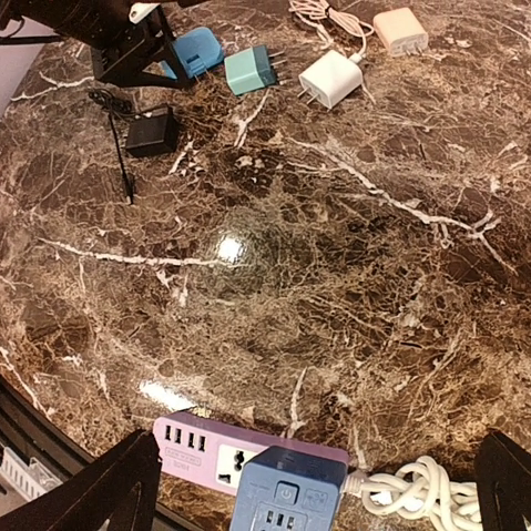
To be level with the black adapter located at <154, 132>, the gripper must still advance 0.295 meters.
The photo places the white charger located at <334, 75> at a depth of 0.313 meters.
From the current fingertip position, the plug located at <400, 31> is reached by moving 0.078 meters to the right, 0.156 meters up and 0.318 meters forward.
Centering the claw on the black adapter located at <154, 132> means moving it 0.161 meters to the left and 0.061 meters up.
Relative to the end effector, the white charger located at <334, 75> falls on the right.
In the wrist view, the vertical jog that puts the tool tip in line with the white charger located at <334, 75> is 0.106 meters up.
